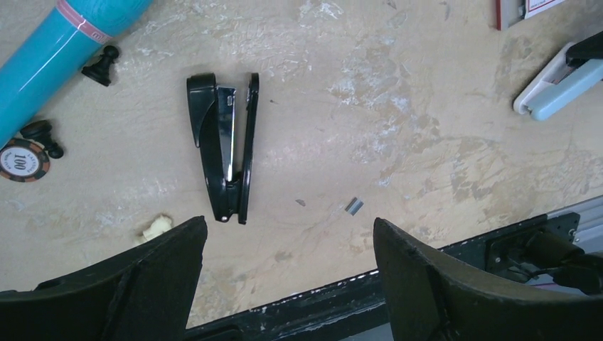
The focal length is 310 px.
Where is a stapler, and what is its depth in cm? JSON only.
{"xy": [212, 111], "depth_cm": 27.6}
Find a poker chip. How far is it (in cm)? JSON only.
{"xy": [23, 158], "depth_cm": 26.3}
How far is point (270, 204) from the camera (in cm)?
35.8
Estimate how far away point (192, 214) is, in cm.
33.4
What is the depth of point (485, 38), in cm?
36.2
